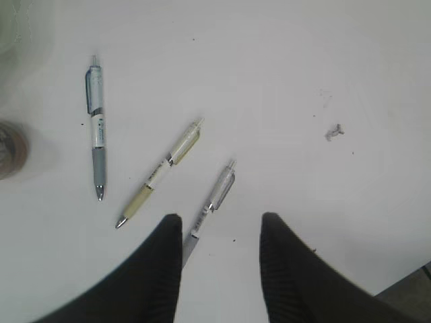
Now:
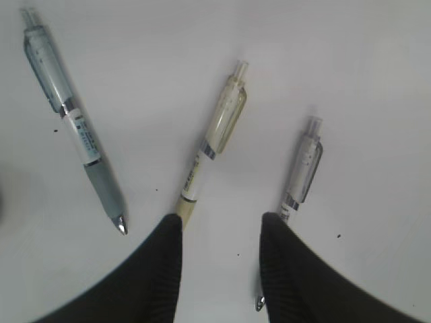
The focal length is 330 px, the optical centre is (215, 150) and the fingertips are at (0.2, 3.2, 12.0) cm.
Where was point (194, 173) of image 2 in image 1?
[157, 171]
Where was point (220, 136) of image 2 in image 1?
[179, 154]
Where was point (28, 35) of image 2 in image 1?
[92, 69]
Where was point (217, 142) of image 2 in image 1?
[176, 157]
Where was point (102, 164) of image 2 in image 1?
[103, 151]
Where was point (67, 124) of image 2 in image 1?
[93, 121]
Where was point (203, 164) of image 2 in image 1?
[165, 167]
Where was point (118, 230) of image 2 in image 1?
[97, 195]
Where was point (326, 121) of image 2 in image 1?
[238, 164]
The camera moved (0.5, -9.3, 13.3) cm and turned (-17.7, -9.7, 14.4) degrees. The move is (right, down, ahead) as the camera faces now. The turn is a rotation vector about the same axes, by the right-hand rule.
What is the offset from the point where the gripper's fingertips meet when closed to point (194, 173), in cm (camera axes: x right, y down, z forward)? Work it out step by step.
Same point in image 1: (157, 171)
Lens distortion: small
With the camera's turn undone = (157, 171) rotated by (17.7, 9.7, -14.4) degrees = (207, 76)
Parallax in y = 76 − 173 = -97 px
Pixels from centre = 76 − 150 = -74 px
Depth = (focal length × move down − pixels from centre × move ahead) ÷ parallax = (330 × (-9.3) − (-74) × 13.3) ÷ (-97) = (-3069 − (-984.2)) ÷ (-97) = -2084.8 ÷ (-97) = 21.5 cm
Right of the camera = (x − centre x) × depth ÷ focal length = (194 − 215) × 21.5 ÷ 330 = -1.4 cm
Down from the camera = (y − centre y) × depth ÷ focal length = (173 − 150) × 21.5 ÷ 330 = 1.5 cm
From the fingertips = (right, down, depth) − fingertips = (-1.4, 1.5, 21.5) − (0.2, 3.2, 12.0) = (-1.6, -1.7, 9.5) cm
If I closed now, would that point be between the fingertips? no
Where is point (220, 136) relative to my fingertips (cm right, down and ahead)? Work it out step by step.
Same point in image 1: (179, 154)
Lens distortion: small
With the camera's turn undone = (179, 154) rotated by (17.7, 9.7, -14.4) degrees = (224, 52)
Parallax in y = 52 − 136 = -84 px
Pixels from centre = 52 − 150 = -98 px
Depth = (focal length × move down − pixels from centre × move ahead) ÷ parallax = (330 × (-9.3) − (-98) × 13.3) ÷ (-84) = (-3069 − (-1303.4)) ÷ (-84) = -1765.6 ÷ (-84) = 21.0 cm
Right of the camera = (x − centre x) × depth ÷ focal length = (220 − 215) × 21.0 ÷ 330 = 0.3 cm
Down from the camera = (y − centre y) × depth ÷ focal length = (136 − 150) × 21.0 ÷ 330 = -0.9 cm
From the fingertips = (right, down, depth) − fingertips = (0.3, -0.9, 21.0) − (0.2, 3.2, 12.0) = (0.1, -4.1, 9.0) cm
If I closed now, would that point be between the fingertips? no
